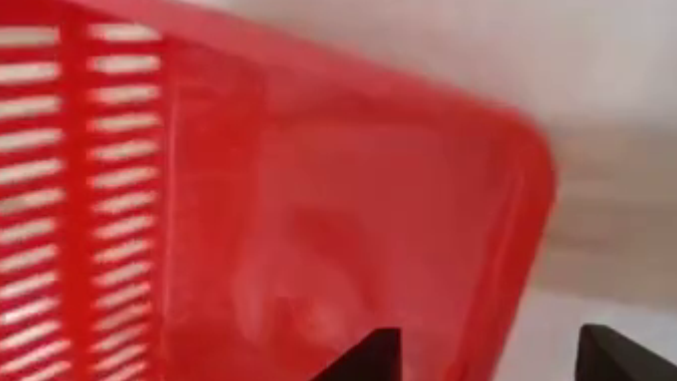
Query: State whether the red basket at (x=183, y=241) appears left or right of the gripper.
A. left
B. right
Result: A. left
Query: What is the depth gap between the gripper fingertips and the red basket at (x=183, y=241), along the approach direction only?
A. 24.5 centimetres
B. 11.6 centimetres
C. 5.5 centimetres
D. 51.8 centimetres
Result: C. 5.5 centimetres
